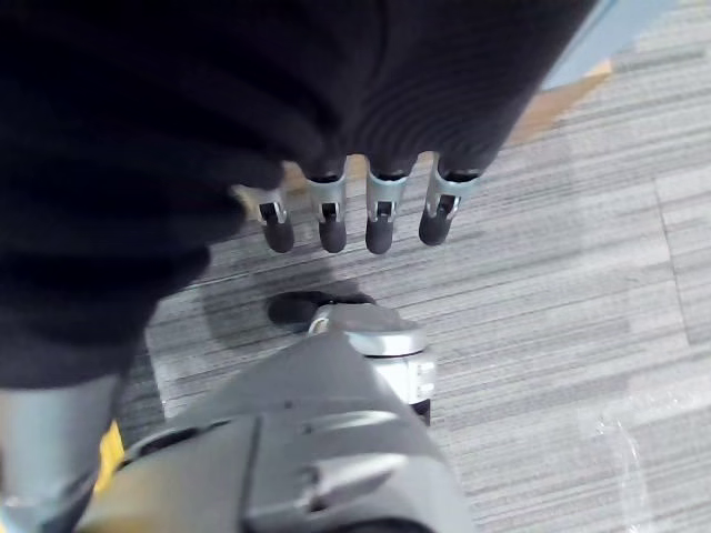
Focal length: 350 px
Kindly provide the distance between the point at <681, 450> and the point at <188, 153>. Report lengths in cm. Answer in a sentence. The point at <681, 450> and the point at <188, 153> sit about 88.1 cm from each other.
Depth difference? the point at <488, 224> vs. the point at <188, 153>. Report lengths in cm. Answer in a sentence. The depth offset of the point at <488, 224> relative to the point at <188, 153> is 50.0 cm.
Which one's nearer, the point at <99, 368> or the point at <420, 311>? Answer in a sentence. Between the point at <99, 368> and the point at <420, 311>, the one closer to the camera is the point at <99, 368>.
